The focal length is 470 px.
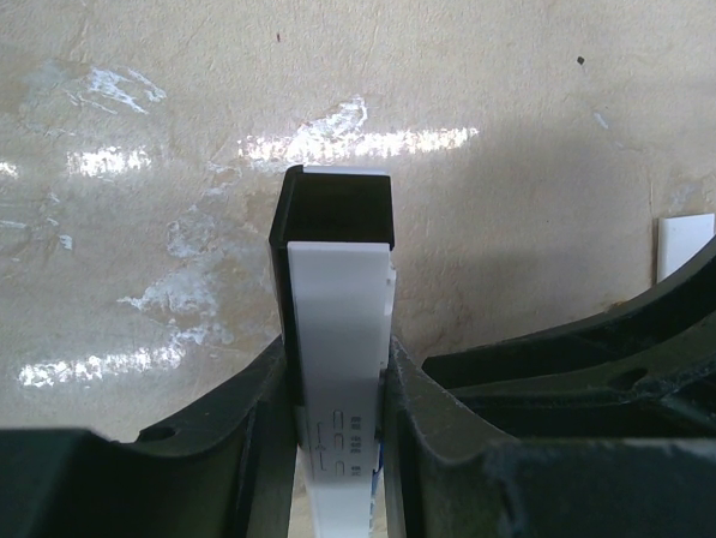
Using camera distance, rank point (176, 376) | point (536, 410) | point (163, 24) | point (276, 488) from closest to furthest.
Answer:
point (276, 488) → point (536, 410) → point (163, 24) → point (176, 376)

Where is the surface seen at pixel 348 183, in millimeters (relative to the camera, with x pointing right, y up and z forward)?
(-2, 18, 96)

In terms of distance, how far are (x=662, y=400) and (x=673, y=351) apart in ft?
0.041

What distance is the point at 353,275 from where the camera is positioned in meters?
0.085

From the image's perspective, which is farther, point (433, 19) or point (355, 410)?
point (433, 19)

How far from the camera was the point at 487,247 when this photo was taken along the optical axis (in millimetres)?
200

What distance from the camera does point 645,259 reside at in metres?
0.216

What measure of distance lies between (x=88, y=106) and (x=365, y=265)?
0.447ft

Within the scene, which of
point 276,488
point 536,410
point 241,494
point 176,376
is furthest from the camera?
point 176,376

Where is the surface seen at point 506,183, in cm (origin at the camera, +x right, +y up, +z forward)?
(6.3, 3.6, 19.6)

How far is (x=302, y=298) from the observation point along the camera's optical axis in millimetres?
90

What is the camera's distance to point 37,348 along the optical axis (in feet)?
0.565

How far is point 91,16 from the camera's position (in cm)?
15.9

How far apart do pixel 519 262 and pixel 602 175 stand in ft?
0.177

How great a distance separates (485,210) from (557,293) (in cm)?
5.3

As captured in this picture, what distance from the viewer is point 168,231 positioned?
174mm

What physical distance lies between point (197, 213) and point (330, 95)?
6.7 centimetres

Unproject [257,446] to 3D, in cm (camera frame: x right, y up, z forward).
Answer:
(-1.7, -3.0, 7.9)

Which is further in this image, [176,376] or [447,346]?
[447,346]

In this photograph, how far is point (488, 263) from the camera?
0.201 metres

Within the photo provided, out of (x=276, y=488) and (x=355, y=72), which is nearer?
(x=276, y=488)

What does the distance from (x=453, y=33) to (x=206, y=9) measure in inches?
3.67

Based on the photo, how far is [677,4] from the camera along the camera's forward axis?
0.198 metres
